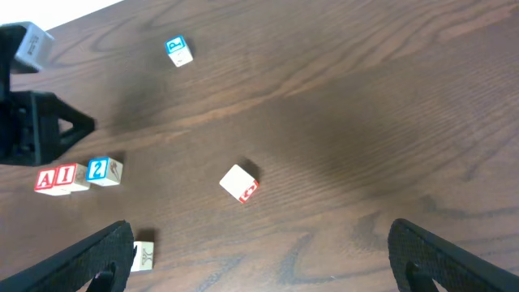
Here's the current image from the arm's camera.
**Question:** Suppose a caption reads 'the red-and-white block at pixel x=238, y=182 appears on the right side of the red-lettered block at pixel x=45, y=187'. Is the caption correct?
[A] no
[B] yes
**Answer:** [B] yes

**Question:** To stop the red-and-white block at pixel x=238, y=182 from being pushed sideways into the red-lettered block at pixel x=45, y=187, which side of the red-and-white block at pixel x=238, y=182 should a stopper go on, left or right, as the camera sees it?
[A] left
[B] right
**Answer:** [A] left

